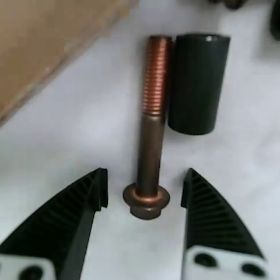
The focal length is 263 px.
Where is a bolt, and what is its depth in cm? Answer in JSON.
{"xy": [149, 146], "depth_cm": 12.1}
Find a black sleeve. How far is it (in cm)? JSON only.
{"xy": [199, 81], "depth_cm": 10.3}
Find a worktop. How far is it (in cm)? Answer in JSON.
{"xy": [260, 146], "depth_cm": 12.7}
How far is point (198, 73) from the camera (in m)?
0.10
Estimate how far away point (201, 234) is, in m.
0.09
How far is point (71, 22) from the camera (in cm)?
10.8
